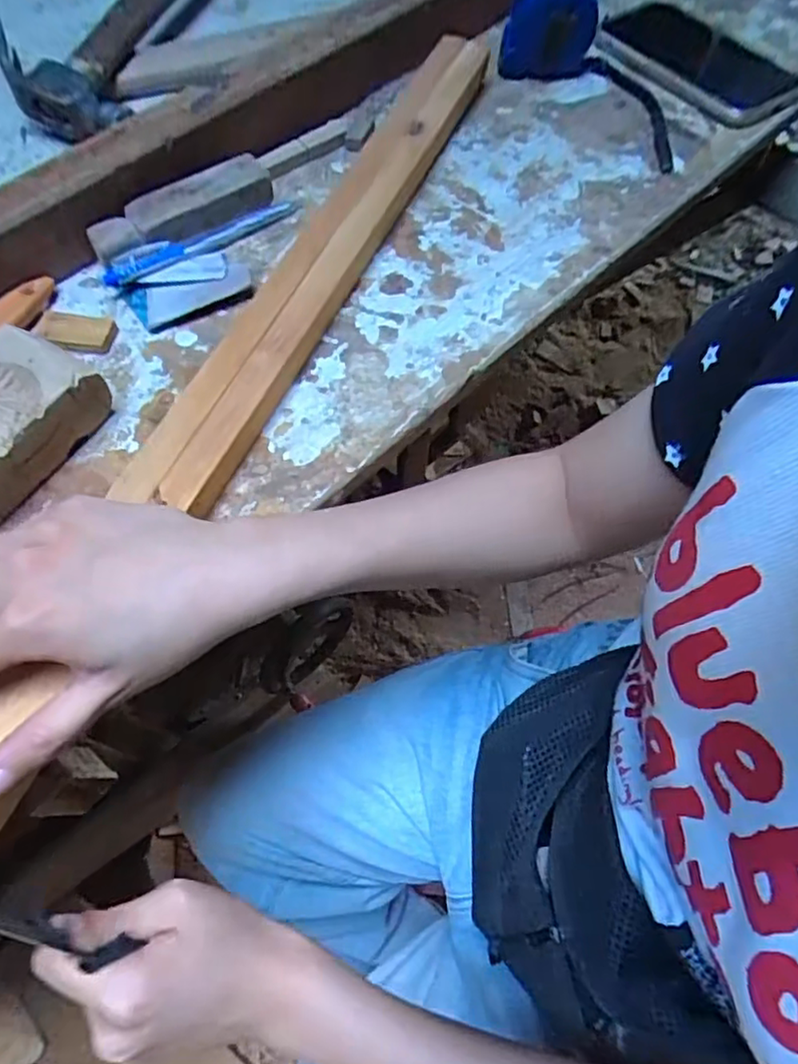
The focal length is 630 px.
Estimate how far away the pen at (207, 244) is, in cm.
39.2
